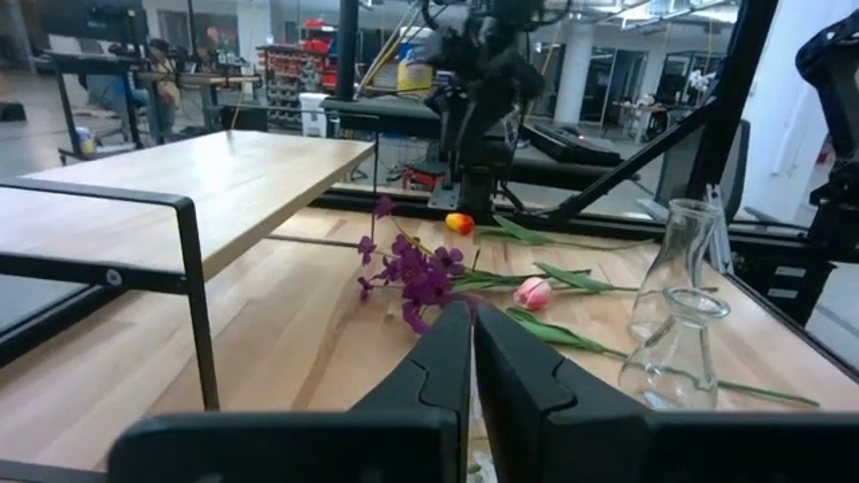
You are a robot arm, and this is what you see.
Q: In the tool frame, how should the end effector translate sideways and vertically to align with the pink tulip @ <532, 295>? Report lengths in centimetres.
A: right: 9.7, down: 15.9
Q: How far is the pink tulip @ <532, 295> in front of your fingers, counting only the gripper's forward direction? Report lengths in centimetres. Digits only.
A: 33.3
